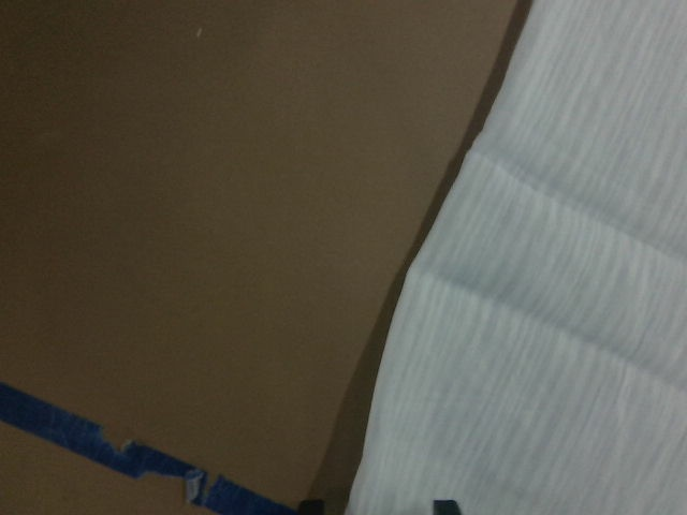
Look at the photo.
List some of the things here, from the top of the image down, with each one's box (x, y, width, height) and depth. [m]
1. white cloth: [348, 0, 339, 515]; 0.168 m
2. blue tape: [0, 382, 295, 133]; 0.149 m

